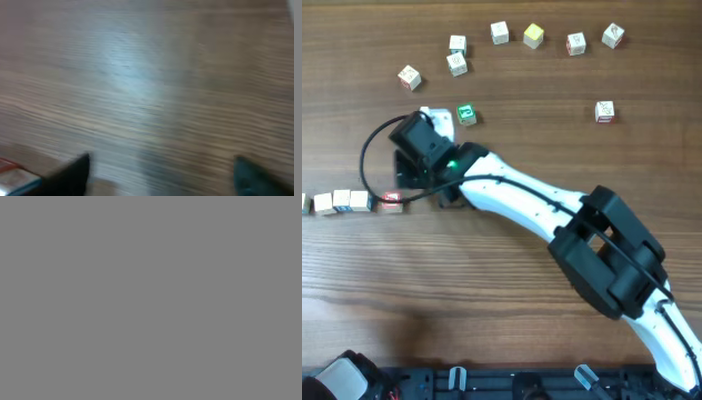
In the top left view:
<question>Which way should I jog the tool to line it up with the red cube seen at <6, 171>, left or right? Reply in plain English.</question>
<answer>For alignment with the red cube seen at <6, 171>, the direction of travel is left.</answer>
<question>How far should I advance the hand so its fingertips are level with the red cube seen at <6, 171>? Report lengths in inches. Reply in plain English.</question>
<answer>The approach-axis offset between the TCP and the red cube seen at <6, 171> is 1.4 inches.</answer>
